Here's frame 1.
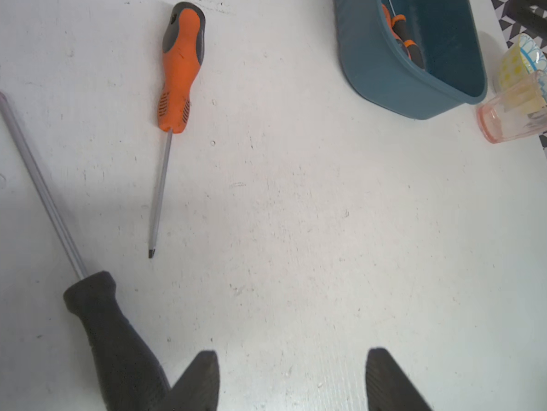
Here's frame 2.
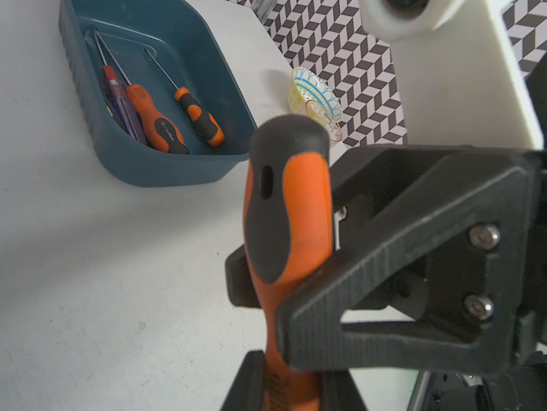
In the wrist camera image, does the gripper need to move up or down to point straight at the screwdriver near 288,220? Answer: up
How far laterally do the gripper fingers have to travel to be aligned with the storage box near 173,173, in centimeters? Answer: left: 9.3
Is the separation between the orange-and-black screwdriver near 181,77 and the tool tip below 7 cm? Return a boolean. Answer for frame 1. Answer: False
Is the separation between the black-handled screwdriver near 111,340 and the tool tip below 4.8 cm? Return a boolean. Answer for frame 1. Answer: False
